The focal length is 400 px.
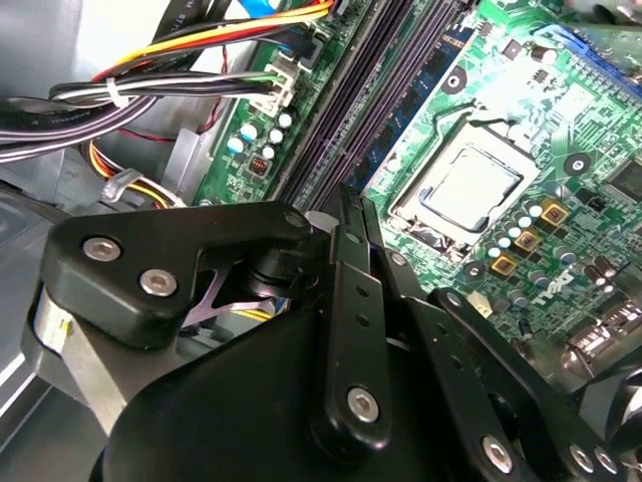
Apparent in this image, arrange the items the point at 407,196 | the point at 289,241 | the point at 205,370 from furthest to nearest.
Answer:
the point at 407,196 → the point at 289,241 → the point at 205,370

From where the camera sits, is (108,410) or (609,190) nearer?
(108,410)

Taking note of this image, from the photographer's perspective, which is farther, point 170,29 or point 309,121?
point 309,121

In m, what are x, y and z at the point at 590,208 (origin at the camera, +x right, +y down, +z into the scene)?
(0.138, -0.015, 0.201)

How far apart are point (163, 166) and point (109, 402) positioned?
0.596ft

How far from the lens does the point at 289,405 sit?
0.065 metres

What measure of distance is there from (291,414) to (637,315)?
0.247 meters

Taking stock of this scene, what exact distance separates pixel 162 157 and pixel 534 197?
20.0cm

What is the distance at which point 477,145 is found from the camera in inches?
7.32

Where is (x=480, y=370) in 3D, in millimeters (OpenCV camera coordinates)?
(42, 34, 102)

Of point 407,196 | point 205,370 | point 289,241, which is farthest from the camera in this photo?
point 407,196

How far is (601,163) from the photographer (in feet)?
0.620

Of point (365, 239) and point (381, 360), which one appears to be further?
point (365, 239)

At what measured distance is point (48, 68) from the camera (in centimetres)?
20.5

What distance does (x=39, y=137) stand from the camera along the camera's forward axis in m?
0.134

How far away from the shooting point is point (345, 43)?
169 millimetres

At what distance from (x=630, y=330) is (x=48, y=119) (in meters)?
0.306

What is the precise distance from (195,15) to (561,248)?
207mm

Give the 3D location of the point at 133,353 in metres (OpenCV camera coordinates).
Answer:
(-0.033, 0.020, 0.070)

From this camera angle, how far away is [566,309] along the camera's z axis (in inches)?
9.28

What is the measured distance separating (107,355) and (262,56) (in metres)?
0.151

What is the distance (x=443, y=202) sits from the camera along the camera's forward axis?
20.1 centimetres

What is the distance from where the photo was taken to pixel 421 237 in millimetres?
216
